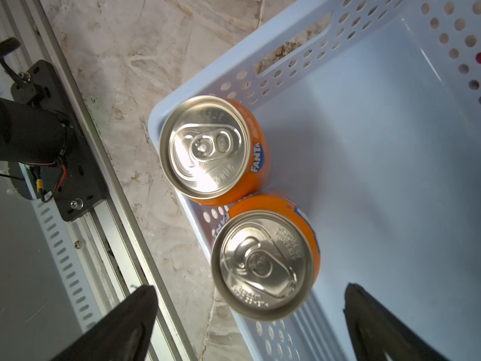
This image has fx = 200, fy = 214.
- How far forward until the jaws are level with the orange can at column 262, row 263, in mm? A rough figure will do. Just the number.
= 15
- left/right distance from the fingertips to the orange can at column 262, row 263
(in mm) A rough figure will do.
= 6 to the right
- I'm the arm. In my wrist camera, how far is the orange can at column 262, row 263 above or below where I'm pointing, in mm? A rough figure will do.
= 4 up
